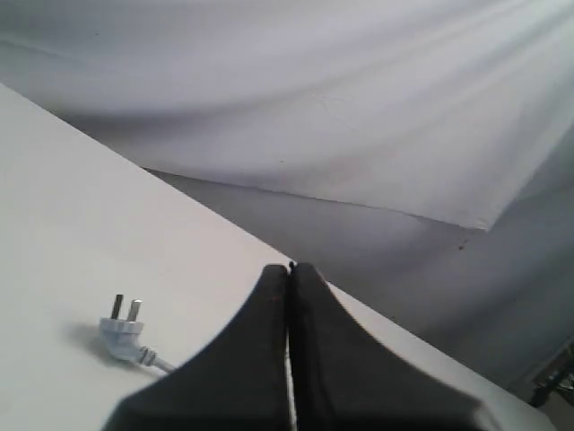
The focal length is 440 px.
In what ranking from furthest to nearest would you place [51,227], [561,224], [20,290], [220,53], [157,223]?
[561,224]
[220,53]
[157,223]
[51,227]
[20,290]

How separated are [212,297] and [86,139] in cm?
31.8

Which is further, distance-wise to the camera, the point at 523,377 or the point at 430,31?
the point at 523,377

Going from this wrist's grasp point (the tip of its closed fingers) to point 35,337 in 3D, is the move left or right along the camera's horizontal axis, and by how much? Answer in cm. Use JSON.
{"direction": "left", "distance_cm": 19.3}

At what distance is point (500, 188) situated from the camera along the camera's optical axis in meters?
0.98

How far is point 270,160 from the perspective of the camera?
3.070 feet

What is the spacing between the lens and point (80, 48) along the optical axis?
2.609 ft

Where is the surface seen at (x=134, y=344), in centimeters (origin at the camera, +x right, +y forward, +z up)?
(-12.2, 35.9, -12.0)

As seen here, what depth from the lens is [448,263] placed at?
106.2cm

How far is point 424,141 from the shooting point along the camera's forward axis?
3.076 ft

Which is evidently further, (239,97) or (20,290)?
(239,97)

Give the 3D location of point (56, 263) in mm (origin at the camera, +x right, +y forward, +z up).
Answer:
(-214, 416, -63)

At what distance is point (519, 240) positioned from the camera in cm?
103.5

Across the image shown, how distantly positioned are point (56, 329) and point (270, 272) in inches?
12.57

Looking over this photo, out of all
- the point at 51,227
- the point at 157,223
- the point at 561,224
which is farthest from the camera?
the point at 561,224

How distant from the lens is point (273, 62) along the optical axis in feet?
2.79

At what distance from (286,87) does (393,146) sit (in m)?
0.26

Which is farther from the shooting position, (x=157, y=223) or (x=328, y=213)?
(x=328, y=213)

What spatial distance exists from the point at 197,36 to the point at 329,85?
0.876ft

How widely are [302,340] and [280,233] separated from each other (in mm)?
932

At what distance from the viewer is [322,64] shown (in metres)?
0.86

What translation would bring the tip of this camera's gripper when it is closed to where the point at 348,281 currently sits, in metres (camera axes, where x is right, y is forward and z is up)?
(0.152, 0.955, -0.177)

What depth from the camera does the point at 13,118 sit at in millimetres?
583

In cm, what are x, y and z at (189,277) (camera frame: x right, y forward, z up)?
(-11.4, 52.5, -9.8)

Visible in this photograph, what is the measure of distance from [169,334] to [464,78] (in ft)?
2.47

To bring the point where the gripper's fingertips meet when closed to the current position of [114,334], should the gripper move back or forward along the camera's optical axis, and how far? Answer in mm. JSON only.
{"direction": "forward", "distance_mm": 236}

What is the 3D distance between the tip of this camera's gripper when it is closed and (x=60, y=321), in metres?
0.32
